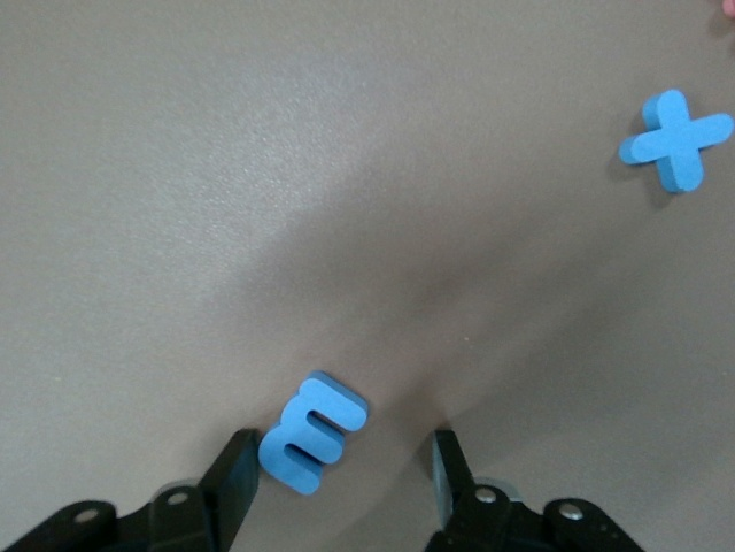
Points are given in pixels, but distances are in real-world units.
Distance, point (443,346) to point (28,450)?
I get 148 mm.

What's the 3D distance point (162,359) to point (342,153)?
Straight line: 90 mm.

Please compute the straight-line distance between point (129,81) and point (17,129).
About 39 mm.

